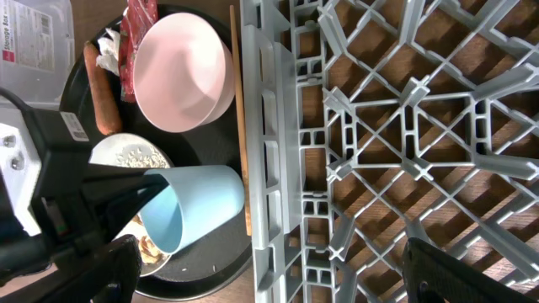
Operator: Does the cup measure more than 40 millimetres in width?
A) Yes
B) No
Robot: A
Operator: I need the cup at the carrot. Do I move it left or right in the picture?
A) left
B) right
Robot: A
Operator: Vertical direction only, in the image: which way is the cup from the carrot, up or down?
A) down
B) up
Robot: A
Operator: Using the carrot as the baseline, is the cup closer to the camera or farther from it?
A) closer
B) farther
Robot: A
